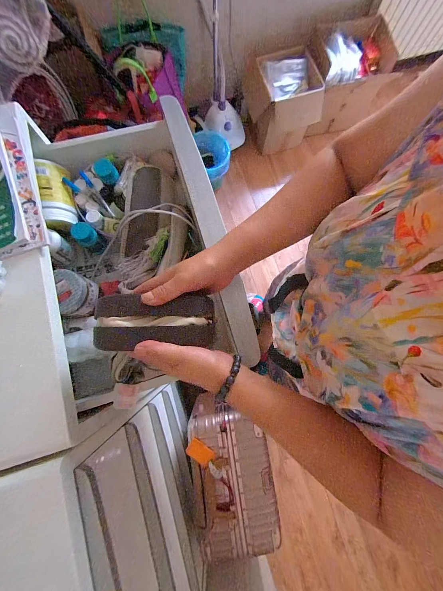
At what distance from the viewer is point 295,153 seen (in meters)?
1.610

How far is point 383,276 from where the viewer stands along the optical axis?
209 millimetres

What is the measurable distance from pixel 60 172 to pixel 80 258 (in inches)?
7.10

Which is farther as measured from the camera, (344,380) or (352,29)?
(352,29)

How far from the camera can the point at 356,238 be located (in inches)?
8.74

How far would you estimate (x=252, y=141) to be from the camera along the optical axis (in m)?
1.460

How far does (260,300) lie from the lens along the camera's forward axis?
1317mm

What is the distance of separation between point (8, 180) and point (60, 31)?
748 mm

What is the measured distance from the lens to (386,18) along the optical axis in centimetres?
125.7

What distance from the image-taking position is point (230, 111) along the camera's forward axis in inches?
55.00

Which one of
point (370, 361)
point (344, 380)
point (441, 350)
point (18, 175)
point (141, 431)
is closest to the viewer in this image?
point (441, 350)

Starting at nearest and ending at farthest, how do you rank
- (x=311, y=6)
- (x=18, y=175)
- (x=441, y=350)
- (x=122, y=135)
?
1. (x=441, y=350)
2. (x=18, y=175)
3. (x=122, y=135)
4. (x=311, y=6)

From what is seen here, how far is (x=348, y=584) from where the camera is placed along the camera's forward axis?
1.190 m

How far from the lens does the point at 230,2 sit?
3.879 ft

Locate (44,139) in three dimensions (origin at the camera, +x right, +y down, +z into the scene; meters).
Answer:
(-0.363, -0.320, 0.479)

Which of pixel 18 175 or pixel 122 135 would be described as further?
pixel 122 135

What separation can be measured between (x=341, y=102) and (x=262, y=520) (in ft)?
6.657

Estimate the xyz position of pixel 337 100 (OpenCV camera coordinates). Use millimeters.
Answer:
(688, -1156, 1383)

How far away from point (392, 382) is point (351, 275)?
10.7 cm

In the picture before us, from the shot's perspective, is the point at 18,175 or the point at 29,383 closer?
the point at 29,383

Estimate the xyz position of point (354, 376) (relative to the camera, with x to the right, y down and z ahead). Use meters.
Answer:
(0.125, 0.076, 0.219)

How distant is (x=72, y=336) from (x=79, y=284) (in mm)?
103

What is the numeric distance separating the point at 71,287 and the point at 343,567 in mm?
1893
